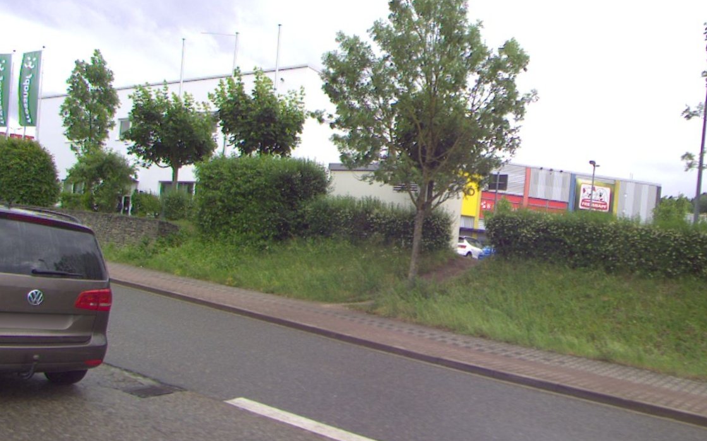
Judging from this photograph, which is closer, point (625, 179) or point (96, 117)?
point (96, 117)

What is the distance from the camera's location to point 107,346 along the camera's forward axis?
5.45 meters

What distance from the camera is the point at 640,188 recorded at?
71051mm

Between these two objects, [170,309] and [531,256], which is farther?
[531,256]

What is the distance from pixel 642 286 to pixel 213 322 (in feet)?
31.1

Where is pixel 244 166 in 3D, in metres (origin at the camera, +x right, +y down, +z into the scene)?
(-3.49, -1.68, 21.49)

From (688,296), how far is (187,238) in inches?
688

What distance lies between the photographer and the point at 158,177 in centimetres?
4048

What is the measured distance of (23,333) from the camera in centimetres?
489

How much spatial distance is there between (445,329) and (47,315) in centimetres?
927

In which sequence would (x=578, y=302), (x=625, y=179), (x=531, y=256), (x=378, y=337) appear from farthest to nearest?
(x=625, y=179) → (x=531, y=256) → (x=578, y=302) → (x=378, y=337)

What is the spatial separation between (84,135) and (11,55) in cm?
1047

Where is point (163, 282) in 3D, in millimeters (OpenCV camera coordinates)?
(-5026, 1661, 17583)

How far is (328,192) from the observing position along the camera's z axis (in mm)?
21714

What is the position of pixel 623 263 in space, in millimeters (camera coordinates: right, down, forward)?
(6586, 987, 14448)

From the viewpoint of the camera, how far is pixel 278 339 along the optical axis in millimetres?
10580

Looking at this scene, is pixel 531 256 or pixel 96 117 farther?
pixel 96 117

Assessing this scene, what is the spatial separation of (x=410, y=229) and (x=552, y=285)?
16.4ft

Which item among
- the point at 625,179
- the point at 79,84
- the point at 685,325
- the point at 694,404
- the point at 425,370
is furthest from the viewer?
the point at 625,179

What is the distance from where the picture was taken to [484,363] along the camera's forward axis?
943 centimetres

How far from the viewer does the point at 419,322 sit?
13651mm

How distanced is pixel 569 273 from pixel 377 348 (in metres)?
6.71

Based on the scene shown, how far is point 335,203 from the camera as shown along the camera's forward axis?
2008 centimetres
